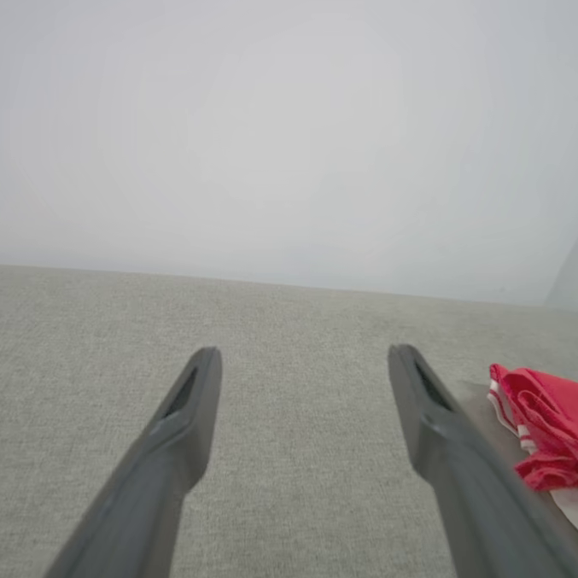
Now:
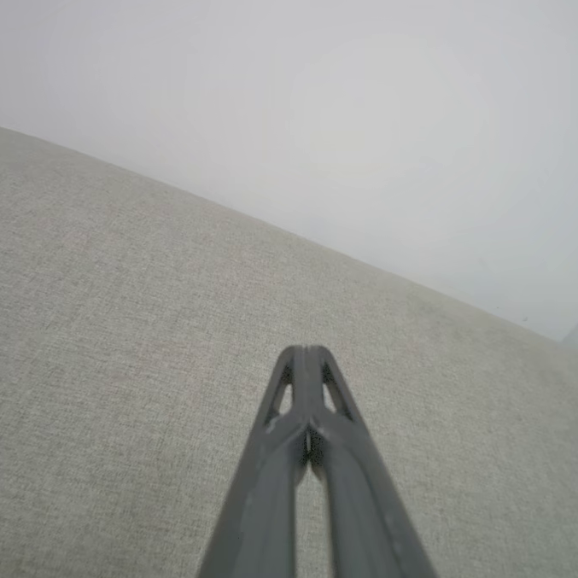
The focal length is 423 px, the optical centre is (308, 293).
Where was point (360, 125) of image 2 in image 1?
[268, 146]
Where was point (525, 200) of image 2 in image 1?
[462, 171]
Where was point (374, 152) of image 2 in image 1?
[291, 169]
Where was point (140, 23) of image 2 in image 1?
[5, 111]
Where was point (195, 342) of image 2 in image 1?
[95, 471]
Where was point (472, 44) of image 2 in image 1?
[355, 32]
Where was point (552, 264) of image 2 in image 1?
[512, 226]
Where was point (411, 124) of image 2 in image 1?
[320, 130]
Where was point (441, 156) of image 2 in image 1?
[362, 153]
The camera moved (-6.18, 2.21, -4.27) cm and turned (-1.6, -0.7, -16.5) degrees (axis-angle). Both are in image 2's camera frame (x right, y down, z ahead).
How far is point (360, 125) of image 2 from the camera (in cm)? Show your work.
Same point in image 1: (268, 146)
Lens distortion: small
Corrected for the turn = (268, 146) rotated by (1.6, 0.7, 16.5) degrees = (318, 128)
Shift in x = 318 - 360 = -42 px
Pixels from centre = 318 - 308 = 10 px
Depth = (focal length * move right - pixels from centre * move ahead) / shift = (423 * (-6.18) - 10 * (-4.27)) / (-42) = (-2614.14 - (-42.7)) / (-42) = -2571.44 / (-42) = 61.2 cm
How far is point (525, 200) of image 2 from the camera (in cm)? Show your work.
Same point in image 1: (462, 171)
Lens distortion: small
Corrected for the turn = (462, 171) rotated by (1.6, 0.7, 16.5) degrees = (499, 208)
Shift in x = 499 - 525 = -26 px
Pixels from centre = 499 - 308 = 191 px
Depth = (focal length * move right - pixels from centre * move ahead) / shift = (423 * (-6.18) - 191 * (-4.27)) / (-26) = (-2614.14 - (-815.57)) / (-26) = -1798.57 / (-26) = 69.2 cm
